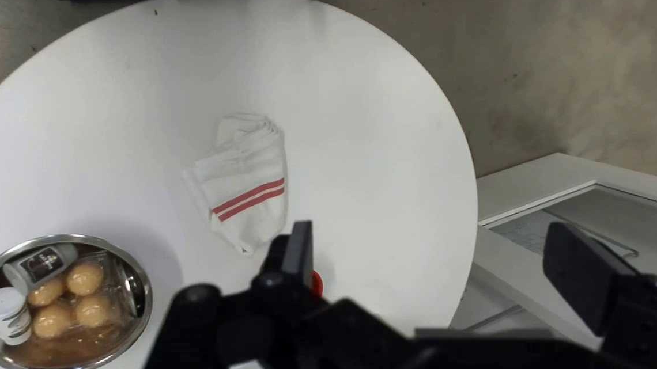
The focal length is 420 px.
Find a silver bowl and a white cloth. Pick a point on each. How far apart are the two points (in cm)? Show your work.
Silver bowl: at (135, 278), depth ≈ 60.6 cm
White cloth: at (237, 178), depth ≈ 66.8 cm
Difference in the image plane ≈ 19.5 cm
Depth difference = 66.8 - 60.6 = 6.2 cm
Straight-line distance = √(difference in the image plane² + depth difference²) = √(19.5² + 6.2²) = 20.5 cm
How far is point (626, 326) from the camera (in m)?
0.091
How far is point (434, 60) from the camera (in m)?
1.579
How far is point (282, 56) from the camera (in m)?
0.658
